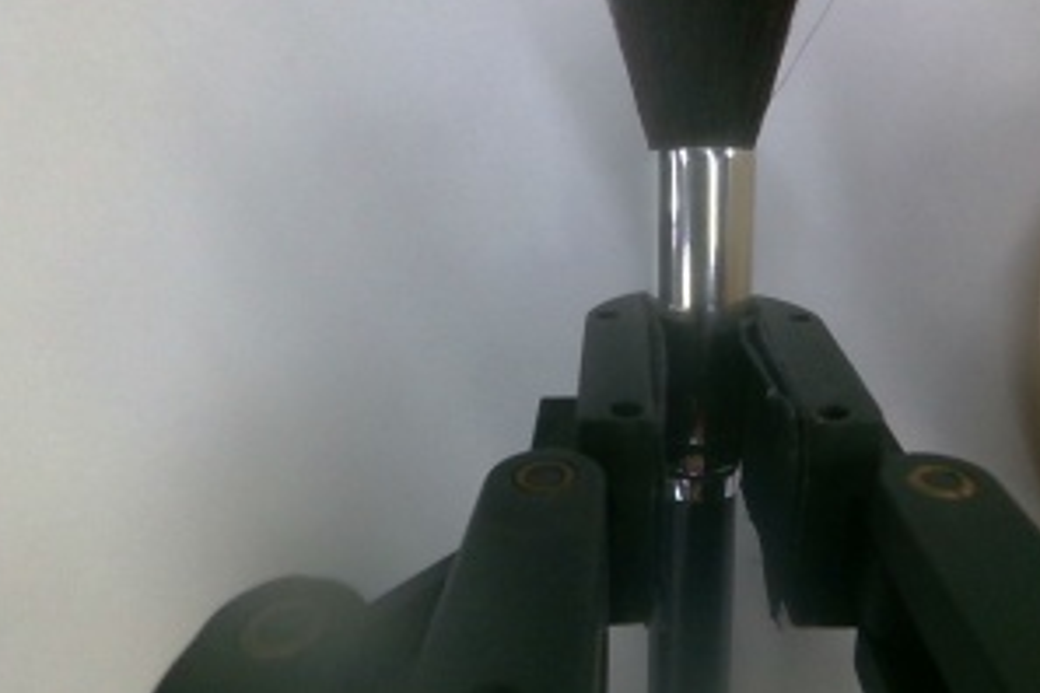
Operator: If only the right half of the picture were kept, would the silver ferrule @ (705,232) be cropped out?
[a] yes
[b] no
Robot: b
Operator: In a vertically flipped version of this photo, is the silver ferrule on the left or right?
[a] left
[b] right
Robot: b
